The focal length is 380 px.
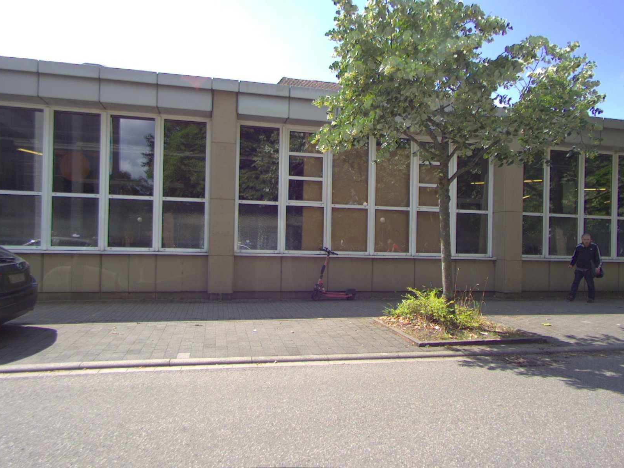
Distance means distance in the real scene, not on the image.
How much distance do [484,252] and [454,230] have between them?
1.66m

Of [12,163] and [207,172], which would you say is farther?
[12,163]

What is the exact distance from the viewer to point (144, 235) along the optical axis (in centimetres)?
948

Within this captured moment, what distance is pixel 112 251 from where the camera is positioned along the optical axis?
328 inches

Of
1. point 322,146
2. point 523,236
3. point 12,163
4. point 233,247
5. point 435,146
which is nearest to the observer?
point 322,146

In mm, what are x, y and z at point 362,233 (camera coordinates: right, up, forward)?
(1304, 26, 10102)

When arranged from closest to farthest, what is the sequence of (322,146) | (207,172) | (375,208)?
(322,146) → (207,172) → (375,208)

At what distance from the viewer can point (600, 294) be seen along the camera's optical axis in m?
11.2

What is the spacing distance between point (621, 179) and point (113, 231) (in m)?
16.3

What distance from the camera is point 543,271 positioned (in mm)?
11202

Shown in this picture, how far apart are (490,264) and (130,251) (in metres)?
9.23

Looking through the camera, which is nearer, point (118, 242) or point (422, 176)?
point (118, 242)

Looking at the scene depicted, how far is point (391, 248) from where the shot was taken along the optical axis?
10.3m

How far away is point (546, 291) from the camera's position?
11241 millimetres

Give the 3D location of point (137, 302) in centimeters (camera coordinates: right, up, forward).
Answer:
(-363, -137, 778)

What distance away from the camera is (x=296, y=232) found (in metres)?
10.7

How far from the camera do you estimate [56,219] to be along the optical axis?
30.2 feet

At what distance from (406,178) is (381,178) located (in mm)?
687

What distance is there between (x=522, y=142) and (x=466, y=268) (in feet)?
13.7

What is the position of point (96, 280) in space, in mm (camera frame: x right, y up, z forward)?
(-4792, -988, 8274)

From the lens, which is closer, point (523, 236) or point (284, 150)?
point (284, 150)

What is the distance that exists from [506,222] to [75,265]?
1066 cm

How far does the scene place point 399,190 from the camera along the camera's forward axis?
34.0 feet
